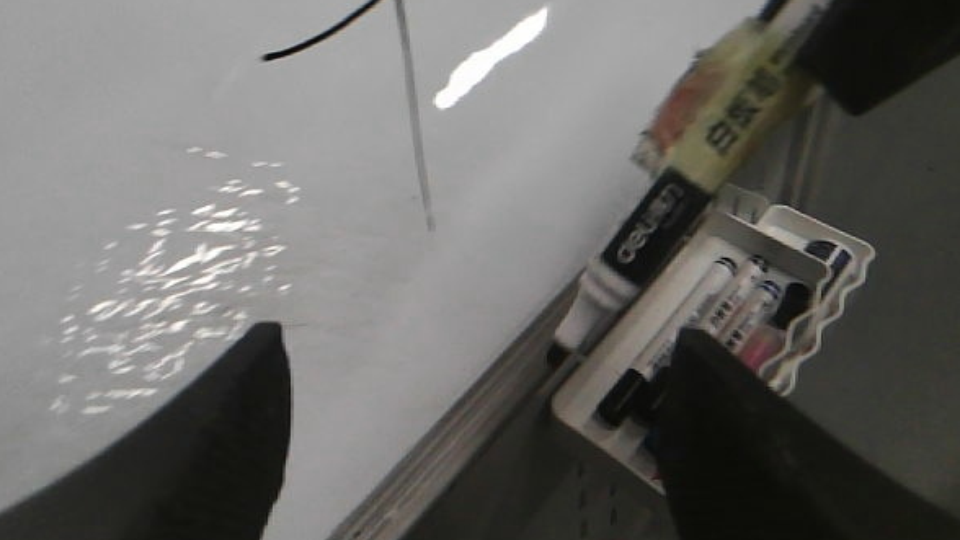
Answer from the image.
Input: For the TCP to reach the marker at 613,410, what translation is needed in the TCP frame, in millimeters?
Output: right: 83; down: 232; forward: 288
